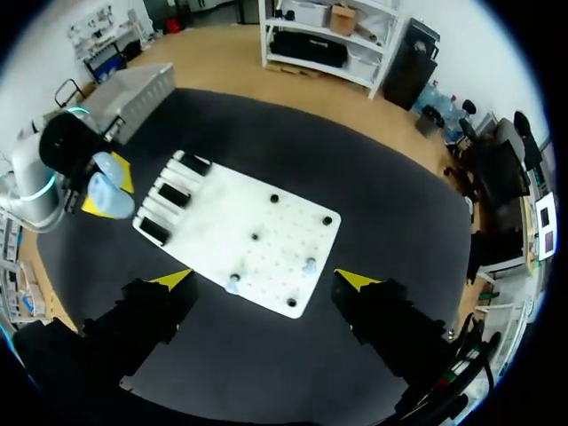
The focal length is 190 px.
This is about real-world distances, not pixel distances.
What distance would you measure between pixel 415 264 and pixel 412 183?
0.153 meters

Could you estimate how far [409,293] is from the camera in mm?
224

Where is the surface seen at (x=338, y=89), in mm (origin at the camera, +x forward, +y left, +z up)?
(1418, -617, 1097)

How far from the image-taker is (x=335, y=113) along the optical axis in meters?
1.306

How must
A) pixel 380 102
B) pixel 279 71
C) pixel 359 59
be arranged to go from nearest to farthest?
1. pixel 359 59
2. pixel 380 102
3. pixel 279 71

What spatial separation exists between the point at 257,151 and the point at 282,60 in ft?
5.777

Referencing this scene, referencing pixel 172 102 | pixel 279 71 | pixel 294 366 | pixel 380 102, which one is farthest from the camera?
pixel 279 71

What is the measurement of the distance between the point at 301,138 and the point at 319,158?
5.0 cm

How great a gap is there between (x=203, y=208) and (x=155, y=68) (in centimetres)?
44.0

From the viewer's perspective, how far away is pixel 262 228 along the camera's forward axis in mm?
256

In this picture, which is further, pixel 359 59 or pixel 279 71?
pixel 279 71

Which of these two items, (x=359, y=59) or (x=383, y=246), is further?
(x=359, y=59)

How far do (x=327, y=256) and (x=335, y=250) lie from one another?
0.016 m

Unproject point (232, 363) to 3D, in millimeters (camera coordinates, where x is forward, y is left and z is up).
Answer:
(196, 57, -224)

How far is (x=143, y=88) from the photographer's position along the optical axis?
28.2 centimetres

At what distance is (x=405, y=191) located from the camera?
11.08 inches

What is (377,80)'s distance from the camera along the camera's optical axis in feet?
3.950

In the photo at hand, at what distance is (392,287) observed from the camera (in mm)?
67

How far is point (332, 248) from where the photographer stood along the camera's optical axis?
0.823 ft

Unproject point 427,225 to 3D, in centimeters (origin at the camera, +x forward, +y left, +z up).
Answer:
(26.0, -28.8, -3.5)

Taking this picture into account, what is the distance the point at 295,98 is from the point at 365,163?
134.7 centimetres

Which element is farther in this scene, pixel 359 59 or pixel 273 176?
pixel 359 59

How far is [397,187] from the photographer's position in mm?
284
